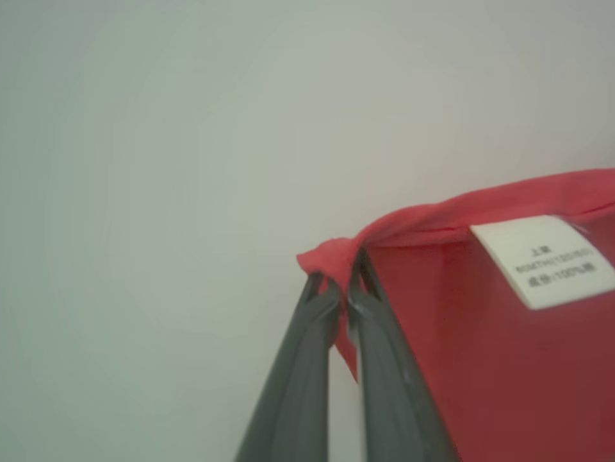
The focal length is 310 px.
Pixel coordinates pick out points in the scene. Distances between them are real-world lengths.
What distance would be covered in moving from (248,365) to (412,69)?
0.33 m

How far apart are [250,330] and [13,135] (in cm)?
26.0

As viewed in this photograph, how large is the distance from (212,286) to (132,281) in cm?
5.8

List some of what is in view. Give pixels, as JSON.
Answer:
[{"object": "garment", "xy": [560, 359]}]

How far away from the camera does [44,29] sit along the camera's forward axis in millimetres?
272

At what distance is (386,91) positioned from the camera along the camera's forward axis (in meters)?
0.31

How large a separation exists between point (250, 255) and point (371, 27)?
0.24 meters

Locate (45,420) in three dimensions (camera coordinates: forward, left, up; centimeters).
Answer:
(23.9, 20.5, -14.8)

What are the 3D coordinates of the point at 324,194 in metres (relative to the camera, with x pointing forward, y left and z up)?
(0.315, -0.018, 0.037)

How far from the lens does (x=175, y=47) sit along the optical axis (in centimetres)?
28.1

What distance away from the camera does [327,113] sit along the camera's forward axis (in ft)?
1.00

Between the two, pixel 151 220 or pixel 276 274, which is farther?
pixel 276 274

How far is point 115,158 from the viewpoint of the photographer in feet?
0.88

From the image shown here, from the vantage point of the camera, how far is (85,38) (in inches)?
10.83

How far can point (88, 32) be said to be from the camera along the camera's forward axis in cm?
27.5

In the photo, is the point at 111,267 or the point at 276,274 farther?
the point at 276,274

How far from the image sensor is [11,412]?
233 mm
